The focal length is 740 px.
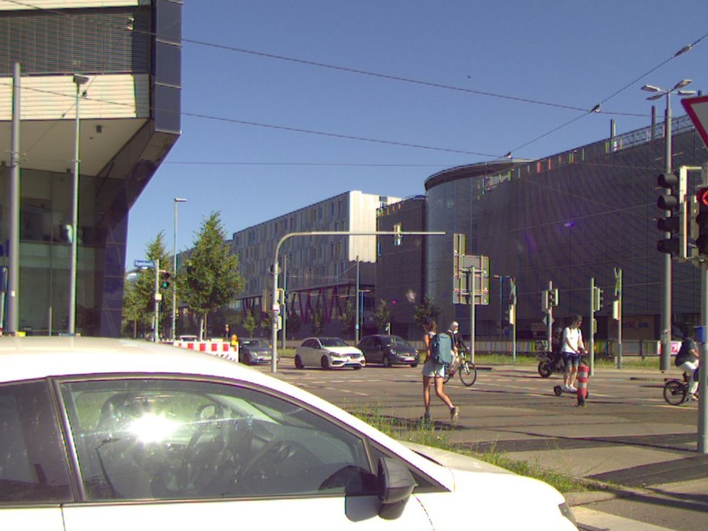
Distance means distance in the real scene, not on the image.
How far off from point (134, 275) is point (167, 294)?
2237mm

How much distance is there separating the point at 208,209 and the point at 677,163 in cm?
2967

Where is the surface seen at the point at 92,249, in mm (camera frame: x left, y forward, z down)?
(12080, 33729, -638)

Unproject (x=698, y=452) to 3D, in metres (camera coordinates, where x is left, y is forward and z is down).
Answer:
(-4.10, 8.72, 2.15)

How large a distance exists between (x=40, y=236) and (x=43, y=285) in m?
5.20

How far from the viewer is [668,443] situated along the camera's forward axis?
30.6ft

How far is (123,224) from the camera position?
104ft

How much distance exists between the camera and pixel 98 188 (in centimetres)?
3465

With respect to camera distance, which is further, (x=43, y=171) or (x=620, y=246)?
(x=620, y=246)

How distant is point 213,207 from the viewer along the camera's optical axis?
37010 millimetres

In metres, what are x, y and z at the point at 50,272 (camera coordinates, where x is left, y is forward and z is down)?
(15.52, 37.19, 0.42)

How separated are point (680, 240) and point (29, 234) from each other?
33.4 meters

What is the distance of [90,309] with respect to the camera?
110ft

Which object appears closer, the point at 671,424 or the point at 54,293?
the point at 671,424

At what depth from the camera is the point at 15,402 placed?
2223mm

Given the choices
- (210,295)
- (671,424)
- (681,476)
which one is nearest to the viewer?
(681,476)

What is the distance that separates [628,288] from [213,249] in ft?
183

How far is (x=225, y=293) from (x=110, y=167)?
7687mm

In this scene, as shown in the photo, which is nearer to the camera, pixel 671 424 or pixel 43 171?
pixel 671 424

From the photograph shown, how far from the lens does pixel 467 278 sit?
1372 inches

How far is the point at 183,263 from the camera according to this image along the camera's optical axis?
36038mm

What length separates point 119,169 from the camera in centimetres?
3341

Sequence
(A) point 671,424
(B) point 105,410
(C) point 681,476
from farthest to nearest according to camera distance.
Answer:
(A) point 671,424
(C) point 681,476
(B) point 105,410
